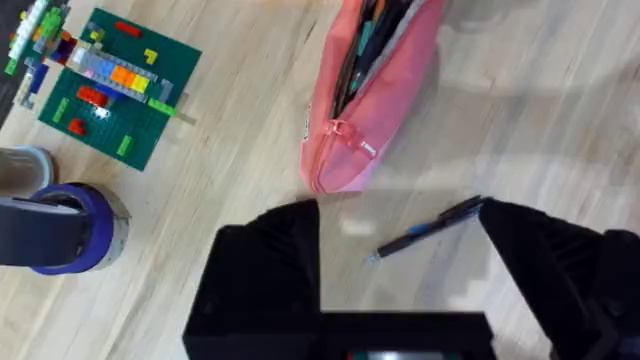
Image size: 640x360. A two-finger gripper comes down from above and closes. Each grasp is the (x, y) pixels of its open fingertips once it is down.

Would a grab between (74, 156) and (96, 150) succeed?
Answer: No

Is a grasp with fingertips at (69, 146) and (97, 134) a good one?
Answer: No

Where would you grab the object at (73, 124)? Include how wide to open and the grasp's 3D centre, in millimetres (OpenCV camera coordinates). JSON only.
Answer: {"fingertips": [[67, 132], [93, 123]], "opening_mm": 36, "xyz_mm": [-290, -68, 446]}

